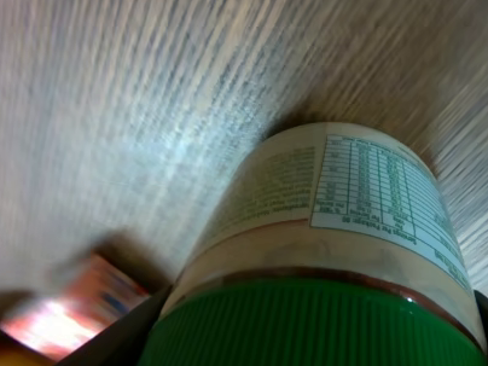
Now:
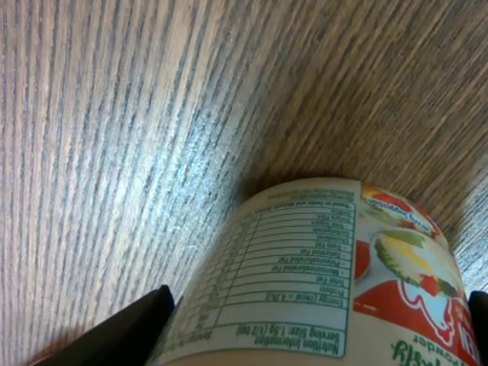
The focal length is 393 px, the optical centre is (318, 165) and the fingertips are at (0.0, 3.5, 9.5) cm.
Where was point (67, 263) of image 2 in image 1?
[124, 159]
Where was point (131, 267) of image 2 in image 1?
[191, 163]
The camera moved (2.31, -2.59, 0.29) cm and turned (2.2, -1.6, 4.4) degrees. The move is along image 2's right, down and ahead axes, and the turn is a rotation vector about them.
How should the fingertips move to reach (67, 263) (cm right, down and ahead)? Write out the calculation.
In image 1: (124, 159)
Lens distortion: small
Without the rotation = (124, 159) rotated by (-2.2, 1.6, -4.4) degrees = (138, 188)
Shift in y = 188 - 263 = -75 px
Pixels from centre = 188 - 165 = 23 px
Depth = (focal length · move down - pixels from centre · move ahead) / shift = (393 · (-2.59) - 23 · 0.29) / (-75) = (-1017.87 - 6.67) / (-75) = -1024.54 / (-75) = 13.7 cm
Right of the camera ≈ -8.9 cm
Down from the camera ≈ 3.5 cm
From the fingertips = (right, down, depth) - fingertips = (-8.9, 3.5, 13.7) - (0.0, 3.5, 9.5) = (-8.9, 0.0, 4.2) cm
Between the fingers? no
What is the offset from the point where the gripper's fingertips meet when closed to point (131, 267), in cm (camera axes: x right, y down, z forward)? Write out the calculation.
In image 1: (191, 163)
Lens distortion: small
Without the rotation = (191, 163) rotated by (-2.2, 1.6, -4.4) degrees = (204, 187)
Shift in y = 187 - 267 = -80 px
Pixels from centre = 187 - 165 = 22 px
Depth = (focal length · move down - pixels from centre · move ahead) / shift = (393 · (-2.59) - 22 · 0.29) / (-80) = (-1017.87 - 6.38) / (-80) = -1024.25 / (-80) = 12.8 cm
Right of the camera = (x - centre x) · depth / focal length = (131 - 318) · 12.8 / 393 = -6.1 cm
Down from the camera = (y - centre y) · depth / focal length = (267 - 165) · 12.8 / 393 = 3.3 cm
From the fingertips = (right, down, depth) - fingertips = (-6.1, 3.3, 12.8) - (0.0, 3.5, 9.5) = (-6.1, -0.2, 3.3) cm
Between the fingers? no
